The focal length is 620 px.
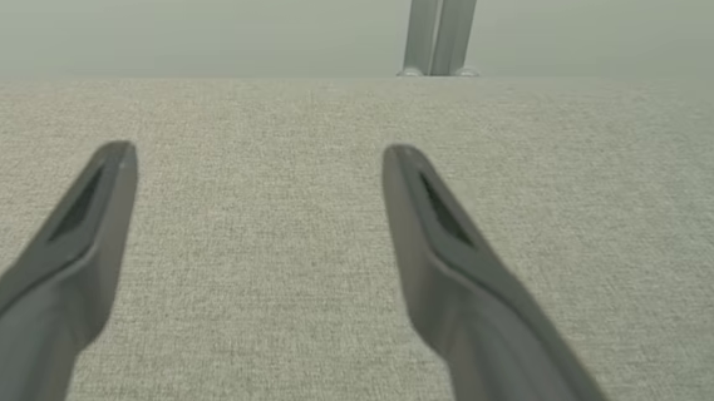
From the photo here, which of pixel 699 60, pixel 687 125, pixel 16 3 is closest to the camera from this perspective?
pixel 687 125

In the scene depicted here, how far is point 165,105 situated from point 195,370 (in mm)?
217

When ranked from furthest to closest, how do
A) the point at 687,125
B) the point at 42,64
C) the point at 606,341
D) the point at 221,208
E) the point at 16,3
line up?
the point at 42,64
the point at 16,3
the point at 687,125
the point at 221,208
the point at 606,341

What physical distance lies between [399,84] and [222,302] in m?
0.247

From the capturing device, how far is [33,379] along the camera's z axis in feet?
0.217

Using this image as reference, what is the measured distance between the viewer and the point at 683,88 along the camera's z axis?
489 millimetres

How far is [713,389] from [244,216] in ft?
0.655

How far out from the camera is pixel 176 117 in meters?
0.386

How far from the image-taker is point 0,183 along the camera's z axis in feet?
1.027

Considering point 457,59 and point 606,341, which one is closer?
point 606,341

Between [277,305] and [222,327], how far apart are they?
2.6cm

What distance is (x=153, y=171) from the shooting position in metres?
0.331

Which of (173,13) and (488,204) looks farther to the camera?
(173,13)

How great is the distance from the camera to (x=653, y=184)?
0.362 metres

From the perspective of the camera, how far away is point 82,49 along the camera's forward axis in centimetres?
70.5

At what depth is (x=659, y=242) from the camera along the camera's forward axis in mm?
320

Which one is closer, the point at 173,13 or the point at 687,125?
the point at 687,125

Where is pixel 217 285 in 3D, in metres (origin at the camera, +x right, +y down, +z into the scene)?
(-0.061, 0.037, 0.268)

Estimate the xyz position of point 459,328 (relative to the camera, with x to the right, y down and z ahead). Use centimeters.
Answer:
(1.2, 1.6, 8.4)

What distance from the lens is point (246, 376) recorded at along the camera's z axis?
237 millimetres

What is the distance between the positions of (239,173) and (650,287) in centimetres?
19.8

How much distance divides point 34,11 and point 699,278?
0.696 meters

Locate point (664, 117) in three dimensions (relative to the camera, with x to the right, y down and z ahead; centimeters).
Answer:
(19.6, -5.6, 43.7)
